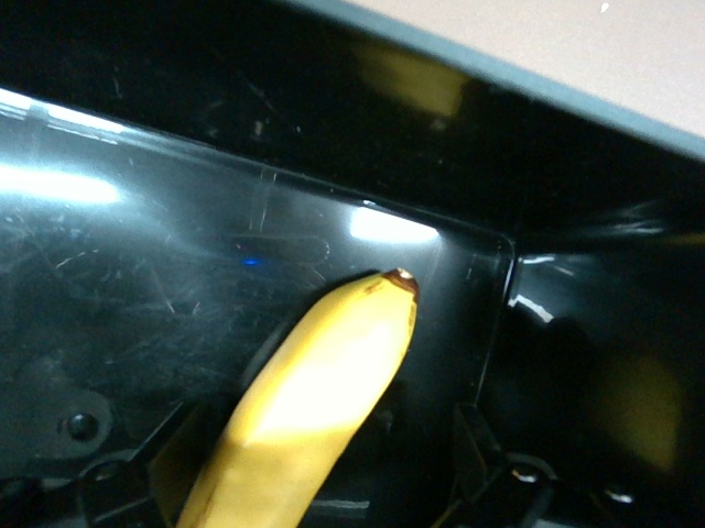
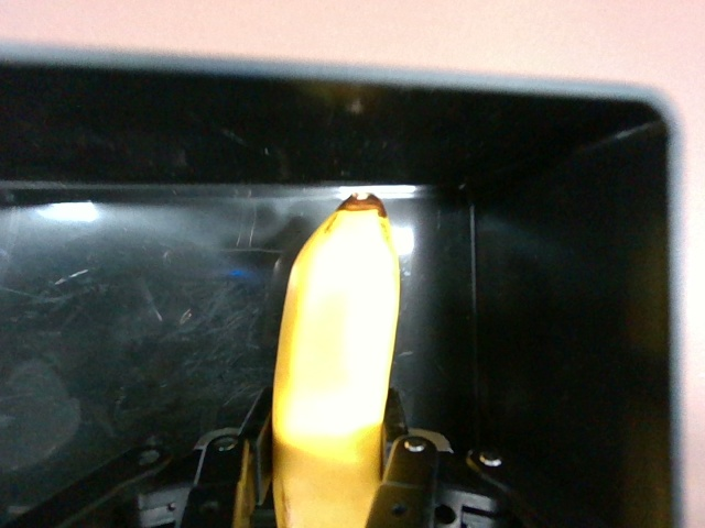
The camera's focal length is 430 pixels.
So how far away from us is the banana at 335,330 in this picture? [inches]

Somewhere near 4.8 inches.

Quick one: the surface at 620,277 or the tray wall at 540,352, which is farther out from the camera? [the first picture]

Farther: the tray wall at 540,352

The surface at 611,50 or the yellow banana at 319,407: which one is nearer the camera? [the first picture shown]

The closer one is the yellow banana at 319,407.

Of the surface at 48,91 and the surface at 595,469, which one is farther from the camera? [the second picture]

The surface at 595,469 is the farther one.

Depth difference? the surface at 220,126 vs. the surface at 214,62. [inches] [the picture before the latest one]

That's about 1.6 inches.

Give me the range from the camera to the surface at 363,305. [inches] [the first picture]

The camera is 5.3 inches from the surface at 363,305.

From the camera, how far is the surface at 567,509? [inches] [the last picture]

Estimated at 3.6 inches.

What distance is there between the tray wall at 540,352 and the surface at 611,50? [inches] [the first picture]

approx 5.4 inches

